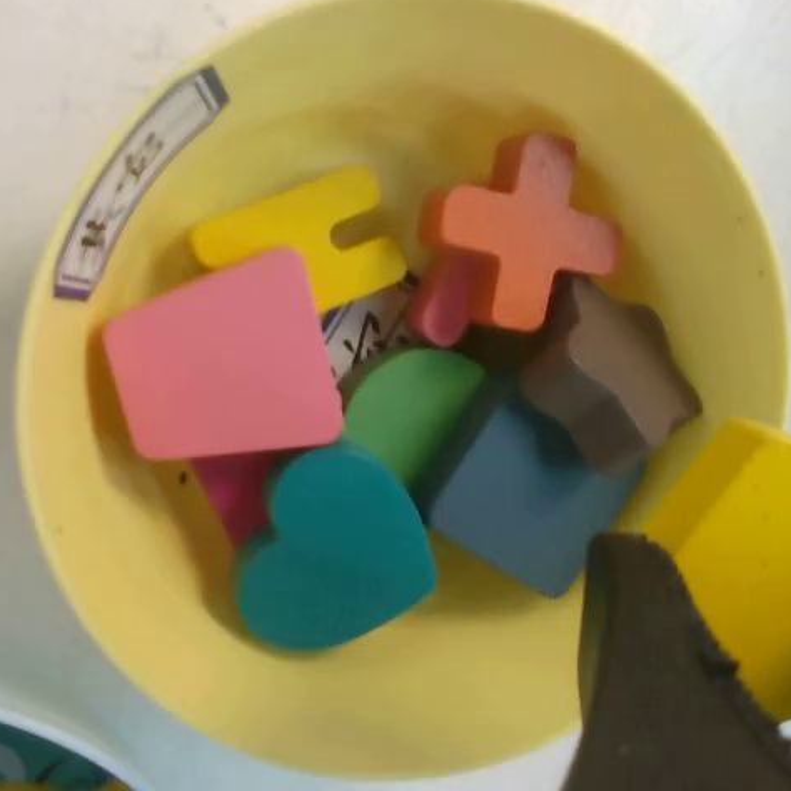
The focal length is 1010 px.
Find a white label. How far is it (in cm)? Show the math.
Pixel: (141, 176)
Opposite edges: (54, 293), (213, 68)
Span in the image = √((213 − 54)² + (293 − 68)²) = 276 px
Real span ≈ 3.8 cm
Depth = focal length × real span ÷ span in the image = 1010 × 3.8 ÷ 276 = 13.9 cm
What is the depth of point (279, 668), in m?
0.168
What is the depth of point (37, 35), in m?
0.178
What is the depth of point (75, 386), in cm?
15.5
